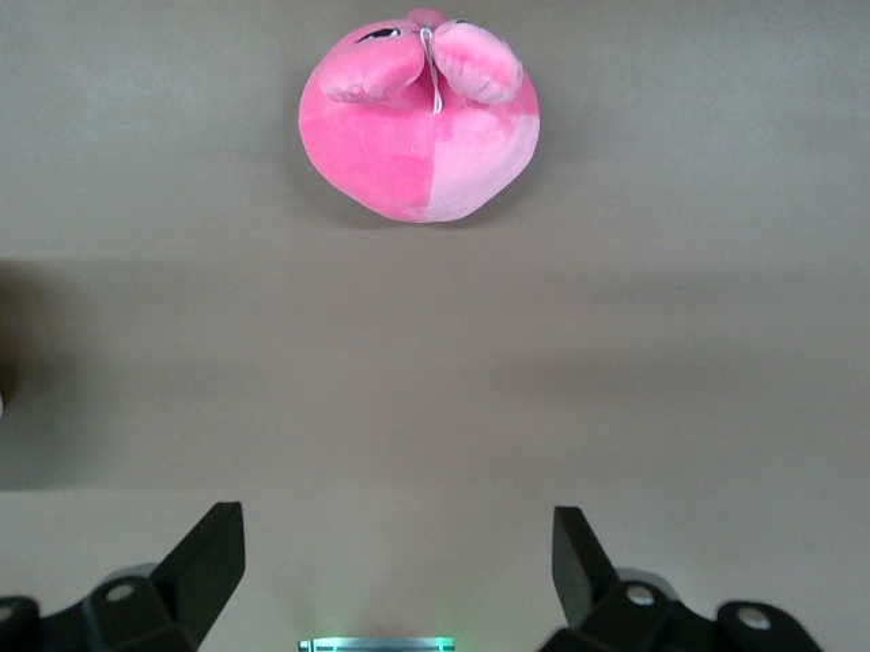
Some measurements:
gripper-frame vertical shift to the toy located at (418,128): up: 16.6 centimetres
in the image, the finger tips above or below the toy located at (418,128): below
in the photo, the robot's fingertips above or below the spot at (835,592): above
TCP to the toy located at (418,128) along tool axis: 19.2 centimetres
